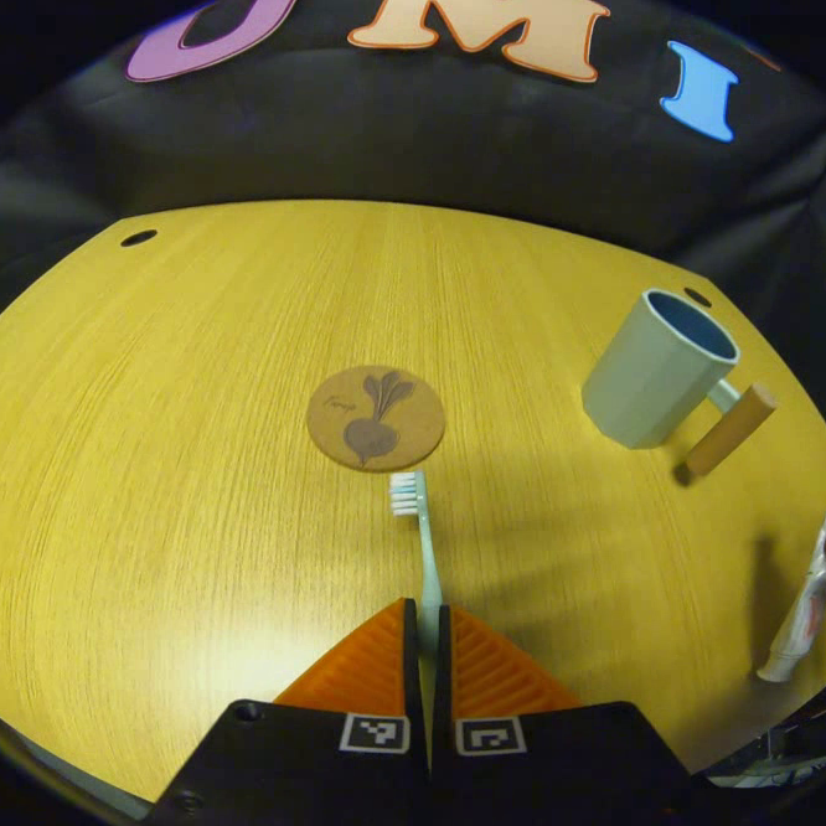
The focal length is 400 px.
If the cup were knocked straight sideways toward the closer of the photo's left and right edges, which edge would it head for, right or left?
right
If the camera pans left, does the cup leave the frame earlier or later than whatever is at the centre right now?
earlier
